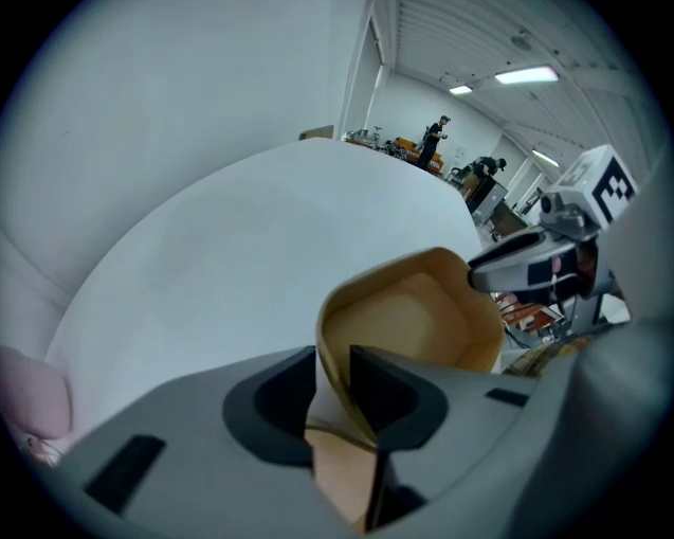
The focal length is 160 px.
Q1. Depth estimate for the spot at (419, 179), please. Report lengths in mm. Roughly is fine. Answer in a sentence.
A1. Relative to the camera, the spot at (419, 179) sits at a depth of 426 millimetres.

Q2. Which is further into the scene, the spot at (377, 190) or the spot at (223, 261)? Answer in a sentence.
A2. As for the spot at (377, 190) and the spot at (223, 261), the farther away is the spot at (377, 190).

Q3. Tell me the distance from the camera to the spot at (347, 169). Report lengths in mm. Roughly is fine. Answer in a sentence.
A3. The range from the camera to the spot at (347, 169) is 357 millimetres.

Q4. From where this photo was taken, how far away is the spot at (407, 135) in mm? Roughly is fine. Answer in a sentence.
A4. The distance between the camera and the spot at (407, 135) comes out to 3444 millimetres.

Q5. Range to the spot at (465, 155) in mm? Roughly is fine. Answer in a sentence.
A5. The spot at (465, 155) sits 3278 millimetres from the camera.

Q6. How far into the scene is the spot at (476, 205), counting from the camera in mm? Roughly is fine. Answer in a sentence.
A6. The camera depth at the spot at (476, 205) is 2464 millimetres.

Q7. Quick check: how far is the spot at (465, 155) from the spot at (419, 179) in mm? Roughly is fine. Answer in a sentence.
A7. A straight line from the spot at (465, 155) to the spot at (419, 179) would be 5417 millimetres long.

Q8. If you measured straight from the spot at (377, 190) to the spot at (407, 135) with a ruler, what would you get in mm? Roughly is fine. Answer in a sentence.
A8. The distance from the spot at (377, 190) to the spot at (407, 135) is 5123 millimetres.

